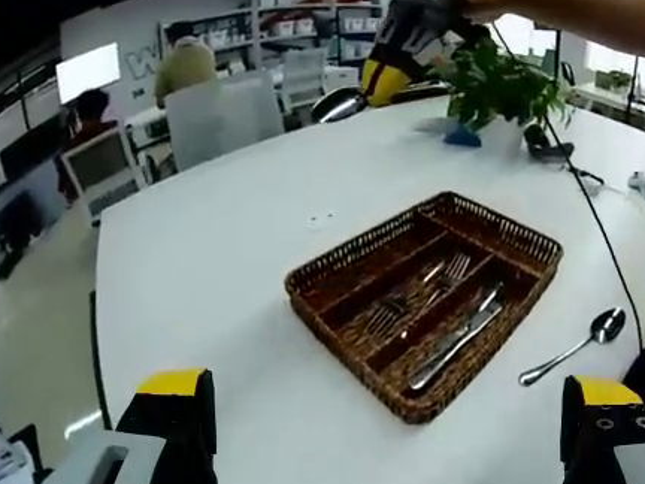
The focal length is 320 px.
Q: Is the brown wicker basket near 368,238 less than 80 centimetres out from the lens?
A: Yes.
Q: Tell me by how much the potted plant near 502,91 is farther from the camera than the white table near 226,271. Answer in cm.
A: 9.4 centimetres behind.
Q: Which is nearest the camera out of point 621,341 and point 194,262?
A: point 621,341
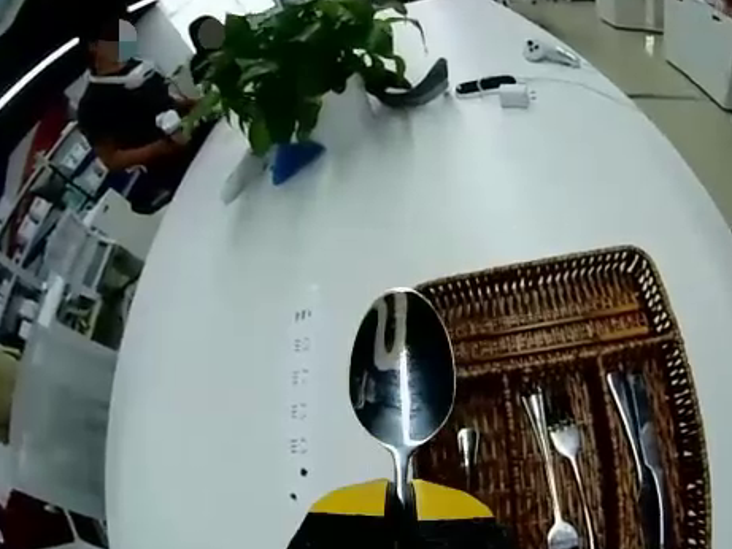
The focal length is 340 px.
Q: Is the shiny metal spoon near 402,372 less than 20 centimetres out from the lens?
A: Yes.
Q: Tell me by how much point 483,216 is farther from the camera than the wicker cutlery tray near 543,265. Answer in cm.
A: 11.4 centimetres behind.
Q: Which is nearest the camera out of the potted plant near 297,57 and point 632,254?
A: point 632,254
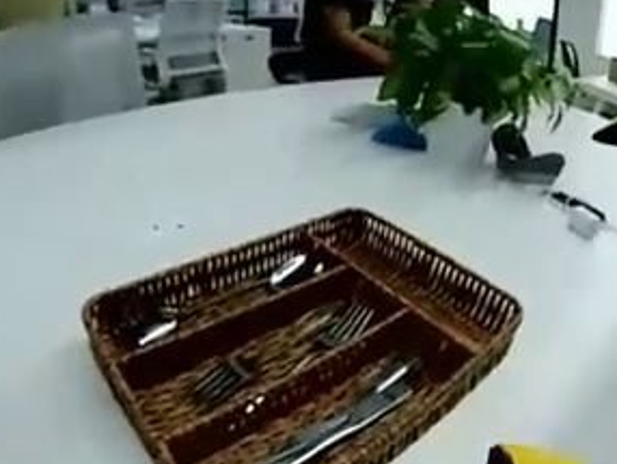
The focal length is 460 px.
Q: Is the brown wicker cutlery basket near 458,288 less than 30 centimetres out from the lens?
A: No.
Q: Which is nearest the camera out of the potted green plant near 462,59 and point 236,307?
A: point 236,307
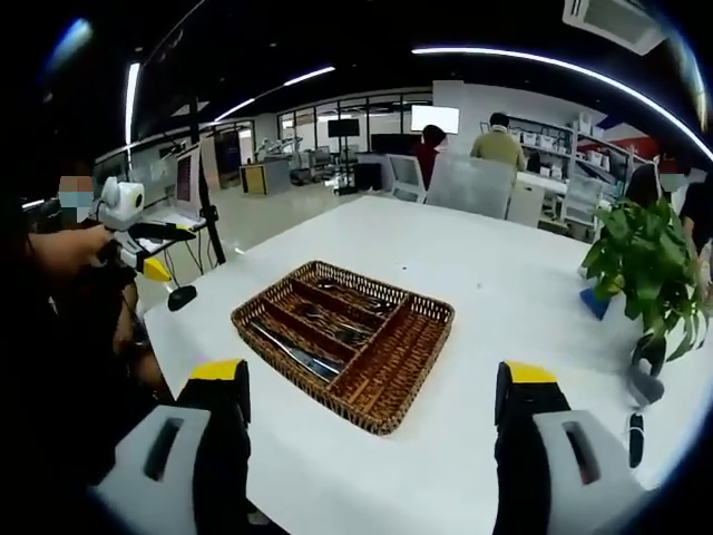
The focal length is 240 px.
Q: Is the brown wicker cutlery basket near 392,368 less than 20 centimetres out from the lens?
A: No.
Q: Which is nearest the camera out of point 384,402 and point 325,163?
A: point 384,402
